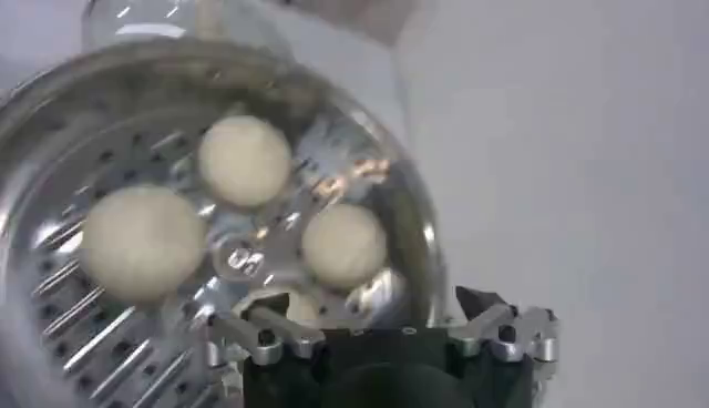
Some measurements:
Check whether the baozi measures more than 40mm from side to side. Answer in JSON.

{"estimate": true}

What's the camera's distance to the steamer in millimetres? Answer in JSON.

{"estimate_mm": 216}

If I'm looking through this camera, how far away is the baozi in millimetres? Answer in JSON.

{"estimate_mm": 271}

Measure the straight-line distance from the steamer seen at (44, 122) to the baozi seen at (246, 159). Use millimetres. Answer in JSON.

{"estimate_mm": 121}

